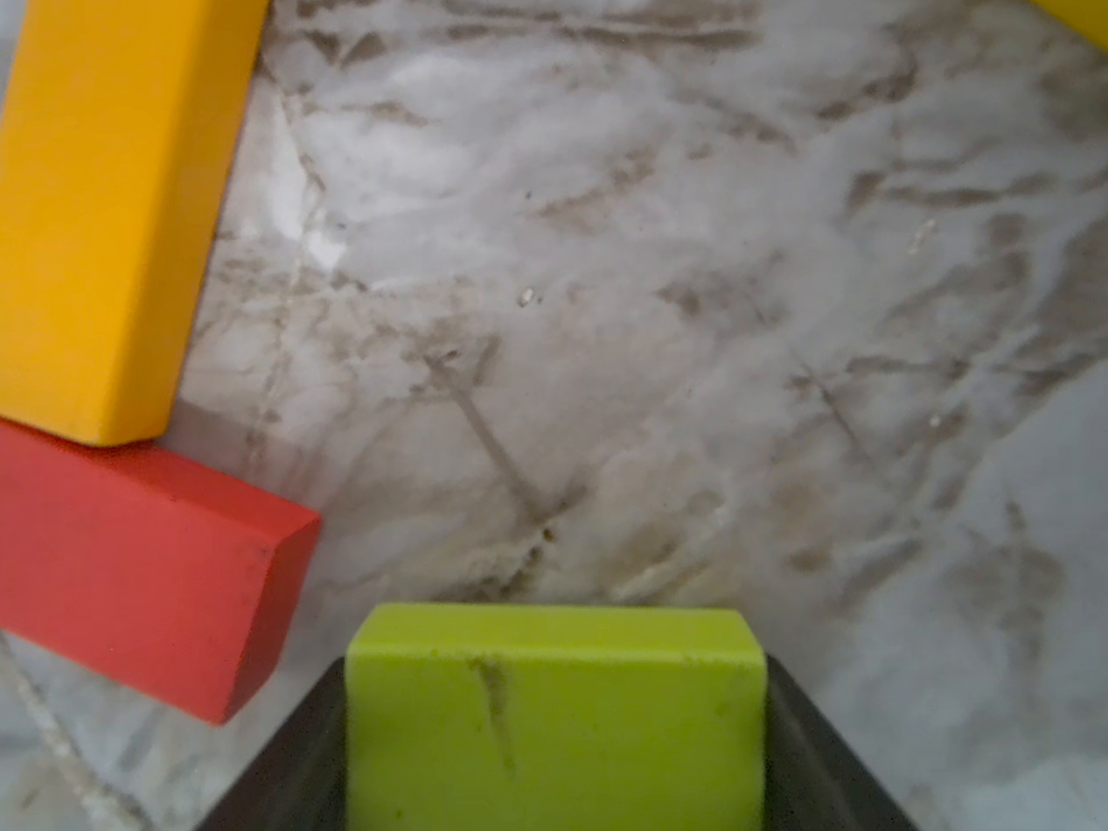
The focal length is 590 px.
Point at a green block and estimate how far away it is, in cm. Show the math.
Pixel: (560, 736)
Edges: (347, 731), (763, 741)
Span in pixels = √((763 − 347)² + (741 − 731)²) = 416 px
True span ≈ 5.7 cm
Distance = focal length × true span ÷ span in pixels = 590 × 5.7 ÷ 416 = 8.1 cm
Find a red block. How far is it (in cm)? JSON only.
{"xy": [122, 555], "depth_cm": 9.2}
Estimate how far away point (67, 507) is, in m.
0.09
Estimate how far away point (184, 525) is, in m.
0.09
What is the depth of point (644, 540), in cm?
9.9
